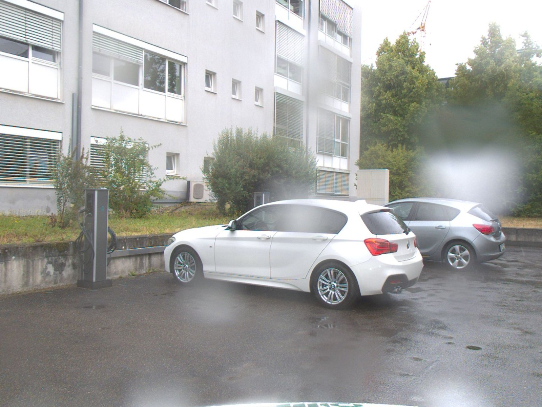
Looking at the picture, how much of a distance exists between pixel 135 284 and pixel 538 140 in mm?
19673

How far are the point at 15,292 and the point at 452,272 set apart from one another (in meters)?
8.27

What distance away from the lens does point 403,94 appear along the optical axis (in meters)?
40.7

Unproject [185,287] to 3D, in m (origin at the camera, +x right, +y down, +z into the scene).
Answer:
(-1.37, 1.29, 8.85)

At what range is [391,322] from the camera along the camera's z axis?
23.0 ft

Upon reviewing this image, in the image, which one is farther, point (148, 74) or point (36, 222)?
point (148, 74)

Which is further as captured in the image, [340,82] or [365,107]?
[365,107]

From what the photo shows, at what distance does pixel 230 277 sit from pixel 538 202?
1913 centimetres

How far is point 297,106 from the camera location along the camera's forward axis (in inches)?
1038

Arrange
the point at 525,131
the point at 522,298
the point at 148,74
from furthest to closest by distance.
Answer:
the point at 525,131
the point at 148,74
the point at 522,298

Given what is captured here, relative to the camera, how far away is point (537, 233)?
1566 cm

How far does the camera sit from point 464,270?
11533 mm

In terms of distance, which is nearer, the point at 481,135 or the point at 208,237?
the point at 208,237

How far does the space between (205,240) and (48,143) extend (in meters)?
8.22

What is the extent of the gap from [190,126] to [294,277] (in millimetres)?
12668

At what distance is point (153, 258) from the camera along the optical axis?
10.3 meters

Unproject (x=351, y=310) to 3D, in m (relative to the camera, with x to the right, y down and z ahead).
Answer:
(1.09, 1.38, 7.39)

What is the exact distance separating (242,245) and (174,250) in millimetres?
1417

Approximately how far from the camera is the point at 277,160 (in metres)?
15.7

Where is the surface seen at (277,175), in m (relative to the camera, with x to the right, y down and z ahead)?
(0.18, -0.76, 15.76)

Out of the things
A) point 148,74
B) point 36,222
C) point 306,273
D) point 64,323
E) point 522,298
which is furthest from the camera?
point 148,74

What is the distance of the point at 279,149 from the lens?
16066 mm

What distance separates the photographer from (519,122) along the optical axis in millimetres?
26084
